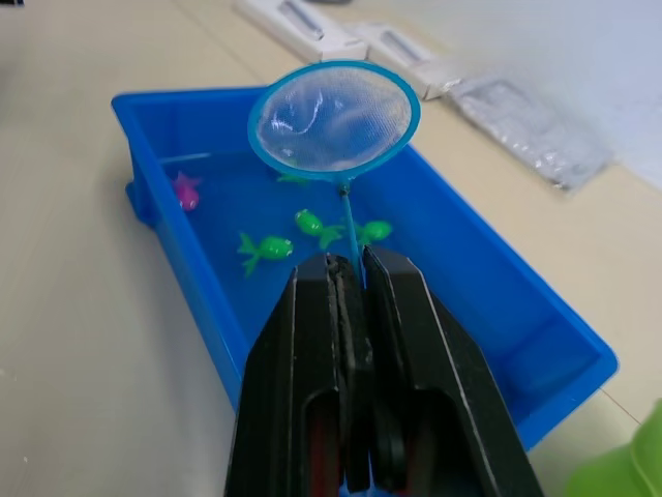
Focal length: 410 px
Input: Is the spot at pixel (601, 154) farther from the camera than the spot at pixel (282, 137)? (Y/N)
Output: Y
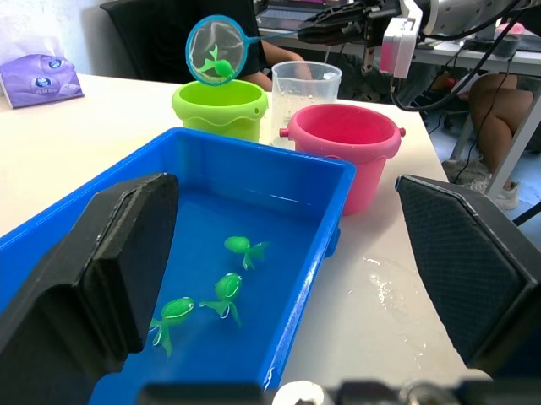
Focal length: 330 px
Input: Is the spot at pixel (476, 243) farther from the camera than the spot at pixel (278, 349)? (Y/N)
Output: N
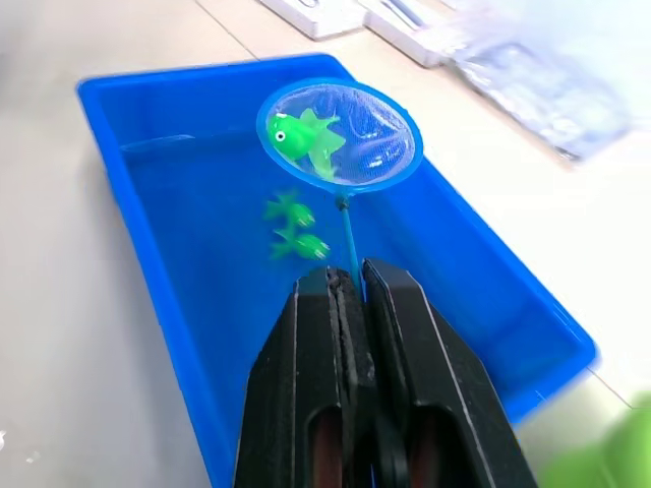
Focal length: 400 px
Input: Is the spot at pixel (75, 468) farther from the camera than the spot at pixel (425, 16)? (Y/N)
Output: N
